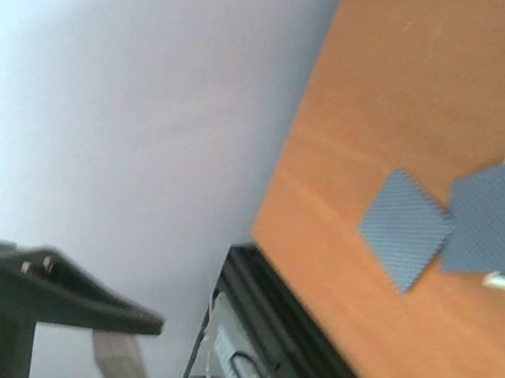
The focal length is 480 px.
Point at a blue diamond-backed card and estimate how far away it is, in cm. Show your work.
Pixel: (405, 226)
Endpoints: (378, 259), (427, 195)
Size in pixels = √((427 - 378)² + (259 - 195)²) = 81 px
Actual size ≈ 6.1 cm
Distance = focal length × actual size / size in pixels = 480 × 6.1 / 81 = 36.1 cm
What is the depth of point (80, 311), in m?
0.20
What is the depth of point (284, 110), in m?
0.58
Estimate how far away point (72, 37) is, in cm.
48.6
